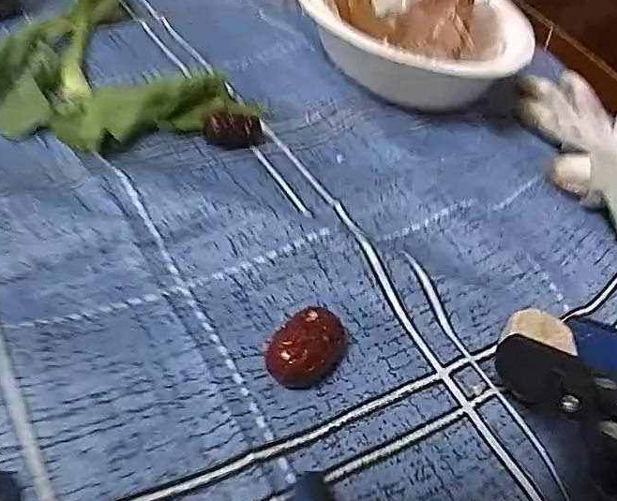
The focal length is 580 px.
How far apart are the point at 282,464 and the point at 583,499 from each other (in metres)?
0.112

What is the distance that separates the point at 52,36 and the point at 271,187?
0.177 m

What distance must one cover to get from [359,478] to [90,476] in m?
0.080

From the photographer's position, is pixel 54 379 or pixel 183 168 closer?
pixel 54 379

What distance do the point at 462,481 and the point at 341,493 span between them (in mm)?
43

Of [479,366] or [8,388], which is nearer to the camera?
[8,388]

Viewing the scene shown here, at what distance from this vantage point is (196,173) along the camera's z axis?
9.77 inches

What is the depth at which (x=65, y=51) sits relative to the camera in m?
0.304

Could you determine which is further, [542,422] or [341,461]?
[542,422]

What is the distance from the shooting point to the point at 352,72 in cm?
32.4

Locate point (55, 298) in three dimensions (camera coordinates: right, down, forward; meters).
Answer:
(-0.086, 0.015, 0.183)

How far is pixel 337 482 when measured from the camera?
16.2cm

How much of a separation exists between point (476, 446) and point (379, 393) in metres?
0.039

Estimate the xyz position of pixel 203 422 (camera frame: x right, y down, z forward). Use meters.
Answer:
(-0.031, 0.052, 0.166)

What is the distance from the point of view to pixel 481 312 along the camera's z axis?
22.1 cm

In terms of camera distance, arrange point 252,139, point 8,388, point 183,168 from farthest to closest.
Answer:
point 252,139 > point 183,168 > point 8,388

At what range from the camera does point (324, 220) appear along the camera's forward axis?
24.3 centimetres

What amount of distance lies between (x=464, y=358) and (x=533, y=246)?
9.1cm

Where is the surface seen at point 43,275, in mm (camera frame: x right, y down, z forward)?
(-93, 8, 188)

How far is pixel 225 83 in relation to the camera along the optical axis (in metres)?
0.296

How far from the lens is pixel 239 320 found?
0.197 metres

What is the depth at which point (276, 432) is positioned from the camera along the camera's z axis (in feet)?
0.563

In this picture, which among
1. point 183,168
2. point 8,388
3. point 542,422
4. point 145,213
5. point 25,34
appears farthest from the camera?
point 25,34
